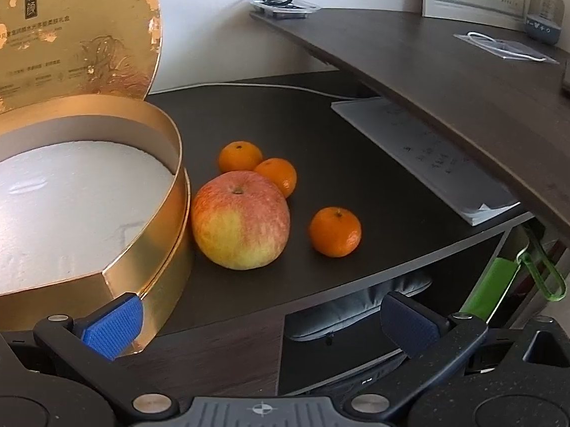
**After rotating the frame by 180°, which direction from the round golden box lid, right or left, would you look to find the apple?**
left

**After rotating the frame by 180°, which direction from the apple, right or left, would you look to find the round golden box lid?**
right

**If you index the photo as a matrix with rows counted from the top, does the apple sit in a later row than the round golden box lid?**
yes

